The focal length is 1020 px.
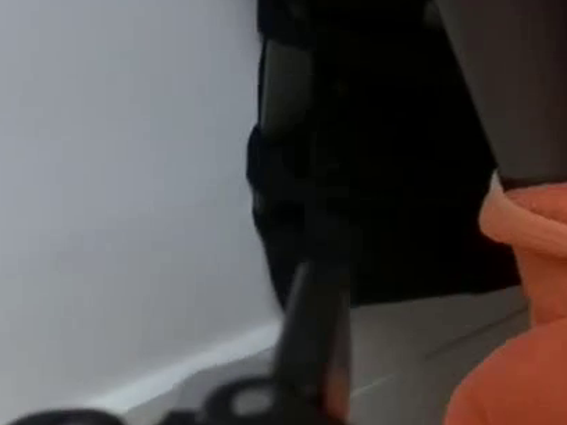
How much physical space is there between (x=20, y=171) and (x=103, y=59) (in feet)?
0.35

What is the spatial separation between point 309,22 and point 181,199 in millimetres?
220

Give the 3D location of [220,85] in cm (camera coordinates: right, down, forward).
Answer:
(-4.9, -10.3, 83.2)

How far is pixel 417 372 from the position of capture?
1209 millimetres

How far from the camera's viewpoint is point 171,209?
0.88 meters

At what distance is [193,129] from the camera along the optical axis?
0.85m

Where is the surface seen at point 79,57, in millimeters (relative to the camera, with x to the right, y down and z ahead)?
(-144, -112, 755)

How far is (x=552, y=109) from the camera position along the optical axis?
34.1cm

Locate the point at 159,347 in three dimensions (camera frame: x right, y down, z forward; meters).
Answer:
(-0.113, 0.125, 0.978)

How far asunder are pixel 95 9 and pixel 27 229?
0.19 metres

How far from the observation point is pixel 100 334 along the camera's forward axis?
931 millimetres

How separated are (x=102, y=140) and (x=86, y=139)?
12mm

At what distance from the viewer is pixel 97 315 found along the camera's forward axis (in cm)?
91.5

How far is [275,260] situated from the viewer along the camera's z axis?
3.045 ft

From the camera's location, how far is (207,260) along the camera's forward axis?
3.094 feet

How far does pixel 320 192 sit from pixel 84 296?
0.22m

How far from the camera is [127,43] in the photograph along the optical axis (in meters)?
0.77
